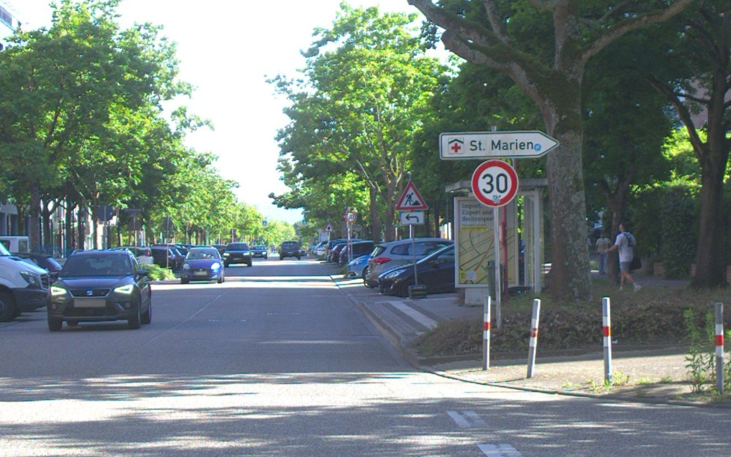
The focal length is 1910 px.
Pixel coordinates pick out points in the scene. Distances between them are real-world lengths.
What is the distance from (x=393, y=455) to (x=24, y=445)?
9.63 ft

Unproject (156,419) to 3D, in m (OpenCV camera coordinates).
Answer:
(-1.79, 1.62, 16.30)

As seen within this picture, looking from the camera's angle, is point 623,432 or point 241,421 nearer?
point 623,432

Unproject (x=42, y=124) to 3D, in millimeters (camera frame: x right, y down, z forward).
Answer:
(-12048, -3850, 71126)

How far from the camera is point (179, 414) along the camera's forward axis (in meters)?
16.9

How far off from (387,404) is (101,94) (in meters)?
49.3

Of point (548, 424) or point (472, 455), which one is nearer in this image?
point (472, 455)

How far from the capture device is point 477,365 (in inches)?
919

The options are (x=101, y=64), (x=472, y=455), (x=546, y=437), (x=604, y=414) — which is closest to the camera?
(x=472, y=455)

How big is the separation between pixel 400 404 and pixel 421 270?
3108cm

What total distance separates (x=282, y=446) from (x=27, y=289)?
93.7ft

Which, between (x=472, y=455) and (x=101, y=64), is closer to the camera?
(x=472, y=455)

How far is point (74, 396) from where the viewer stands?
1925 cm

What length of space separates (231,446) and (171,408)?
3537mm

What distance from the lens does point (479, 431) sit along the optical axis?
49.5ft

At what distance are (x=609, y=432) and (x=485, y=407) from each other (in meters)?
2.57

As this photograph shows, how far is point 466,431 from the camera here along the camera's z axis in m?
15.1

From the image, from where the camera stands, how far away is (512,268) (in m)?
34.8

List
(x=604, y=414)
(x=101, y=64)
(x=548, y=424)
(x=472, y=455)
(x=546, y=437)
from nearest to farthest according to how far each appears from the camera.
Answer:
(x=472, y=455) → (x=546, y=437) → (x=548, y=424) → (x=604, y=414) → (x=101, y=64)

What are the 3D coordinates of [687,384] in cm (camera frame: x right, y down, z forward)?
(319, 153, 1900)

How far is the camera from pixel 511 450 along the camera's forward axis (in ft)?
44.5

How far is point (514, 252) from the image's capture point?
3962 centimetres

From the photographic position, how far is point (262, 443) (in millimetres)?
14155
